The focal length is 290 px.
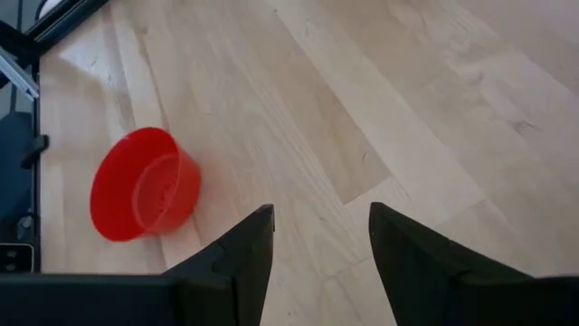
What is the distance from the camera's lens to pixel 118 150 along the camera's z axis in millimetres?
320

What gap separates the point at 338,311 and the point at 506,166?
0.166 meters

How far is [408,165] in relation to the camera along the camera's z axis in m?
0.241

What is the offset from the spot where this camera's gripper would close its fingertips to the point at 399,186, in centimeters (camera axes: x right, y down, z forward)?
(7.8, -0.2, 13.0)

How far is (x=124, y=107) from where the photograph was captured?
0.412 metres

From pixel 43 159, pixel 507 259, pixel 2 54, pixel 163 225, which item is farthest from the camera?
pixel 2 54

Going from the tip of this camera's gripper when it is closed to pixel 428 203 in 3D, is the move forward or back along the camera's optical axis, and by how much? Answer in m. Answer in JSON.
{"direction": "forward", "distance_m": 0.117}

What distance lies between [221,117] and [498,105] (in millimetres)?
267

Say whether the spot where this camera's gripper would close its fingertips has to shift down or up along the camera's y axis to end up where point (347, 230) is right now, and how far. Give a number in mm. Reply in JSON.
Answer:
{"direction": "down", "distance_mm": 35}

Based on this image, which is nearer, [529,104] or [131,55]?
[529,104]

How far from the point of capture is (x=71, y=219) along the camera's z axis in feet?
1.229

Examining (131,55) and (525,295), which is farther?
(131,55)

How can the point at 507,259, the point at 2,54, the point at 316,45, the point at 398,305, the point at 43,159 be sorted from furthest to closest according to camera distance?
the point at 2,54, the point at 43,159, the point at 316,45, the point at 507,259, the point at 398,305

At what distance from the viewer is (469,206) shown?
21.5 cm

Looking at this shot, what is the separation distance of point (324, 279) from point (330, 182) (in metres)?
0.081

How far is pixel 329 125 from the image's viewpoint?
28.1 cm

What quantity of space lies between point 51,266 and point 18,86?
355 mm

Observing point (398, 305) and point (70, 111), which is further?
point (70, 111)

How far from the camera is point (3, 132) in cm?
51.4

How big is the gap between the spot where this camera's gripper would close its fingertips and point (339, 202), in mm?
147

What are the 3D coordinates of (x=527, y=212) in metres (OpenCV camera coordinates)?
(0.164, 0.033, 0.201)

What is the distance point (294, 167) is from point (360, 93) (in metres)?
0.094

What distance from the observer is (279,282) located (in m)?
0.249

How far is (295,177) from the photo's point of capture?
0.906 feet

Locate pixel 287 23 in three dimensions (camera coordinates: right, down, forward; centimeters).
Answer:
(-0.4, -16.9, 34.8)

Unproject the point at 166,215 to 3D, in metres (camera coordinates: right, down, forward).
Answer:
(-0.114, 0.046, 0.267)
